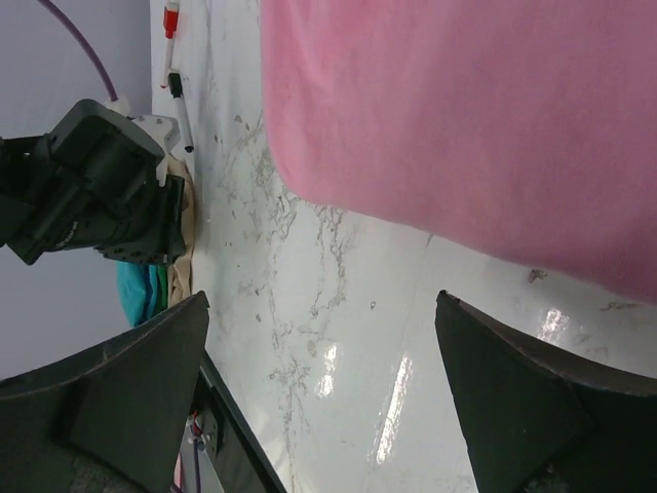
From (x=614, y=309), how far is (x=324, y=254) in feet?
0.562

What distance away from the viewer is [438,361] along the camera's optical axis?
0.654 feet

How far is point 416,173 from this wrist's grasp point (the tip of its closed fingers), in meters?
0.061

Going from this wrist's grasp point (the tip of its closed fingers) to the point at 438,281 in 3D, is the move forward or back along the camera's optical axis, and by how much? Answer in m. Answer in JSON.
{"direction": "forward", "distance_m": 0.045}

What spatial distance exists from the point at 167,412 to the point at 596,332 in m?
0.141

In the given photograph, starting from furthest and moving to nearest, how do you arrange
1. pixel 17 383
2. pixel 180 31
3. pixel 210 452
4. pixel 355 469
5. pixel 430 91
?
pixel 210 452 > pixel 180 31 > pixel 355 469 > pixel 430 91 > pixel 17 383

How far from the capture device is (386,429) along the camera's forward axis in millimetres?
239

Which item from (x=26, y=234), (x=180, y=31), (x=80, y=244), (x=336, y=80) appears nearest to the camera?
(x=336, y=80)

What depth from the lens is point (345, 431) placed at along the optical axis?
27.7cm

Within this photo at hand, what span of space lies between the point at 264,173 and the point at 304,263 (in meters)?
0.090

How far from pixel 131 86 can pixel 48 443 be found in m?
0.694

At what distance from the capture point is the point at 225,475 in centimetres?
50.5

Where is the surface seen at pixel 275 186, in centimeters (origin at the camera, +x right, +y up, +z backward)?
(-4.0, 4.9, -32.0)

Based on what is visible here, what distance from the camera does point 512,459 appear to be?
89 millimetres

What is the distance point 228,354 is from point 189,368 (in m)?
0.351

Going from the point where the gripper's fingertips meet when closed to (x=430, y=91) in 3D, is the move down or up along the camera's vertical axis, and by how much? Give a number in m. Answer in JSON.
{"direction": "up", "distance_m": 0.077}

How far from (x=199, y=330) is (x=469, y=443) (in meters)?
0.093

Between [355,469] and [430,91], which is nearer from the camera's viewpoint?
[430,91]

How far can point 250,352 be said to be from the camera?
1.323ft

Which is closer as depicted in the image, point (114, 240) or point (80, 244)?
point (80, 244)

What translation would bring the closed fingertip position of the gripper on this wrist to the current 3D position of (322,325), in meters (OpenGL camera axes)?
(-0.001, -0.034, -0.137)

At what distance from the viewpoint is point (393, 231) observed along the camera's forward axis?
0.215 m

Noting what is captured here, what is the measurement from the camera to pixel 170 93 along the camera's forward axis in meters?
0.536

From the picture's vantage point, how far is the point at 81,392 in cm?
7.2

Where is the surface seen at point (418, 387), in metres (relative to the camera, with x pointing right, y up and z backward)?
(0.049, -0.075, -0.213)

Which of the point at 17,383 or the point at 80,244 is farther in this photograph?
the point at 80,244

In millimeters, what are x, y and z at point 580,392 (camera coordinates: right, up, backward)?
(42, -24, -65)
